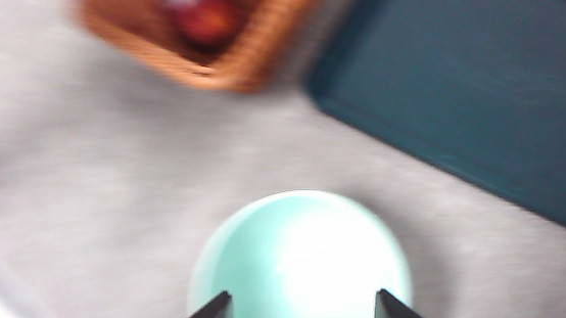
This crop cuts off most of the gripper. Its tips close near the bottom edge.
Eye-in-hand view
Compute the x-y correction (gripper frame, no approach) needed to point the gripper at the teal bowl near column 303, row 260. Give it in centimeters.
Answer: right 0.1, then down 8.5
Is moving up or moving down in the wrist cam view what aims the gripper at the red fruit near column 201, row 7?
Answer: up
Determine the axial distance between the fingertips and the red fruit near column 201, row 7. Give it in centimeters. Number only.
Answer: 27.1
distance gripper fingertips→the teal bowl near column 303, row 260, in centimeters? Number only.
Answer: 19.6
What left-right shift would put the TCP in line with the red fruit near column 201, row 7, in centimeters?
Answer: left 7.5
